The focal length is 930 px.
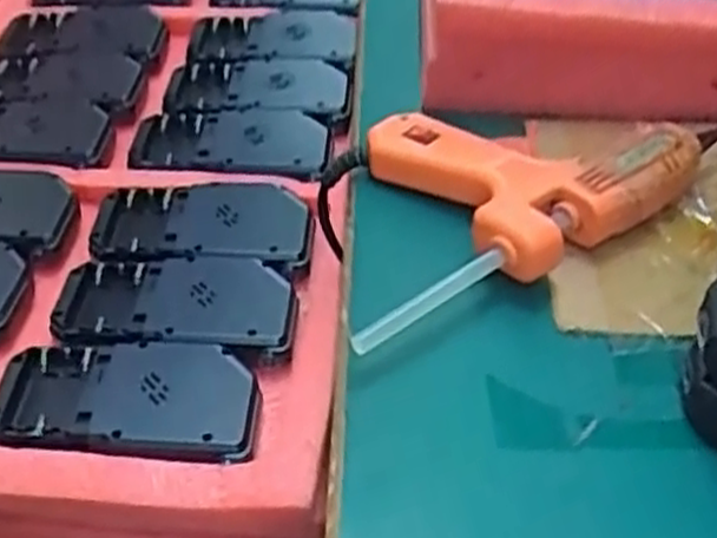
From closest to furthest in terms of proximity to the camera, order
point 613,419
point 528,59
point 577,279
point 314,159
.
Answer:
point 613,419, point 577,279, point 528,59, point 314,159

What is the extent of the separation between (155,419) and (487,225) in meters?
0.162

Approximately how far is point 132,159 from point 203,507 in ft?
0.773

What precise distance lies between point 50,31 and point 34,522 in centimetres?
38.4

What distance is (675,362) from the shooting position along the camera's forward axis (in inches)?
13.80

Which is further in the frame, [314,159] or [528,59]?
[314,159]

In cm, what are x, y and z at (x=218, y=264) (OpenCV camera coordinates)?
(-7.1, -0.2, 47.0)

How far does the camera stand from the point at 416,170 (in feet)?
1.350

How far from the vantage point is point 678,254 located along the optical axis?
0.388 metres

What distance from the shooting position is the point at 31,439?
393 mm

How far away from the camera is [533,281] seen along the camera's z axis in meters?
0.368

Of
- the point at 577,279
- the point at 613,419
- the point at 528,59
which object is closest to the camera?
the point at 613,419

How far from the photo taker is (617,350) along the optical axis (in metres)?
0.354

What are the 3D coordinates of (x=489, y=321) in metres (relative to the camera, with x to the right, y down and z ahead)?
(0.051, 0.020, 0.361)

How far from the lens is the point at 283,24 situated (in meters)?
0.651

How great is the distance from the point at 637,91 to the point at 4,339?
1.093ft

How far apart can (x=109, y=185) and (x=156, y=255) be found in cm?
7.5

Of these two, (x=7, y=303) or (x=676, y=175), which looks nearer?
(x=676, y=175)

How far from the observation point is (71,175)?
20.67 inches

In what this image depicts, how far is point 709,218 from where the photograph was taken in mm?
405

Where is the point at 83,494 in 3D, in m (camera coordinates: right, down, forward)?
(-0.113, 0.093, 0.379)

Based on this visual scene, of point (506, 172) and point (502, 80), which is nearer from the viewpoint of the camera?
point (506, 172)

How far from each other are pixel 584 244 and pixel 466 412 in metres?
0.095
